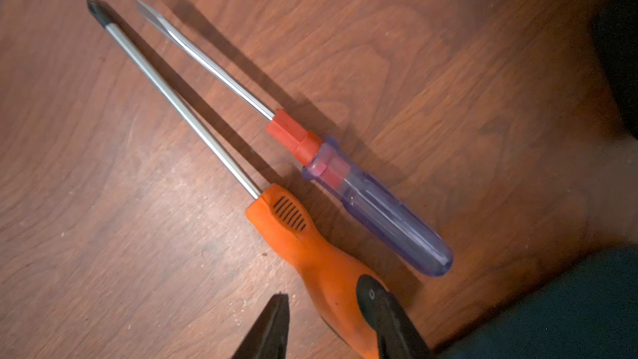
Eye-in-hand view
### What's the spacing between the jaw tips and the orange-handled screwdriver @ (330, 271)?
Something like 1.5 centimetres.

